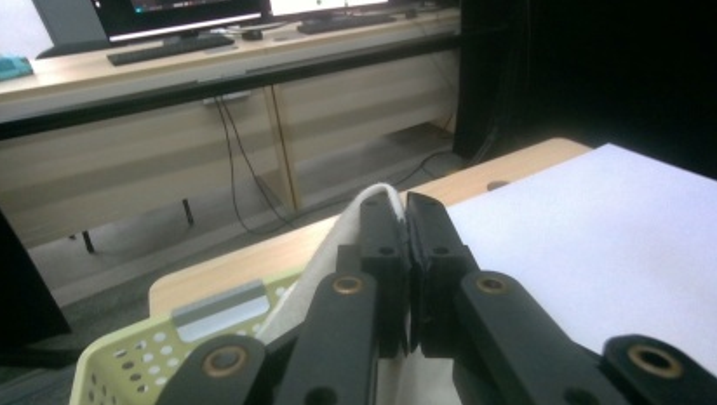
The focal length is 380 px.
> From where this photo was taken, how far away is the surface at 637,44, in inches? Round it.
41
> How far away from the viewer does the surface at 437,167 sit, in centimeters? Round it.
202
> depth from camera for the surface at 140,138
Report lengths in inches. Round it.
49
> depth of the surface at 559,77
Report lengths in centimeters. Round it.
132
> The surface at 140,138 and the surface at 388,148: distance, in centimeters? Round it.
135
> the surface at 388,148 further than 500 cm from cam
No.
